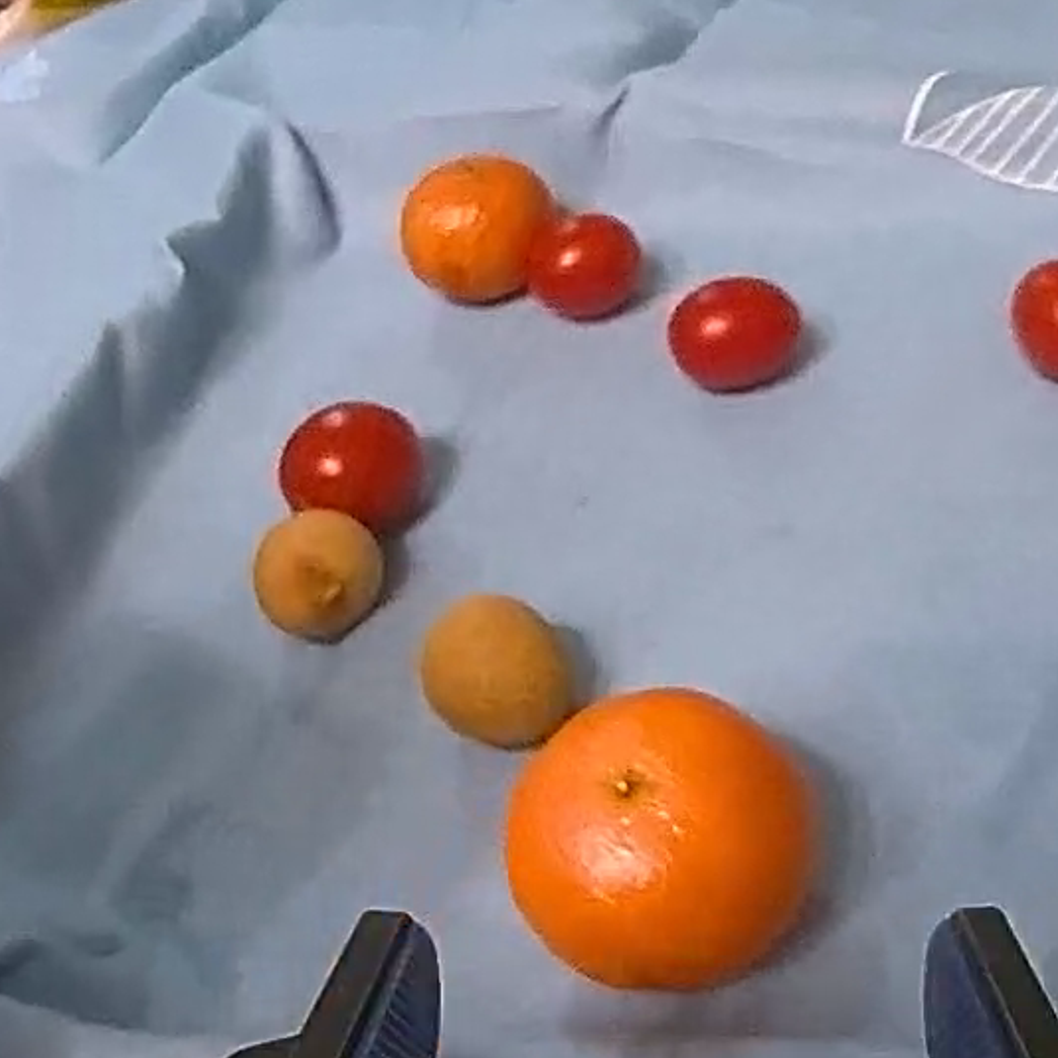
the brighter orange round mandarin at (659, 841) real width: 4 centimetres
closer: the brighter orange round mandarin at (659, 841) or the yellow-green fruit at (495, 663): The brighter orange round mandarin
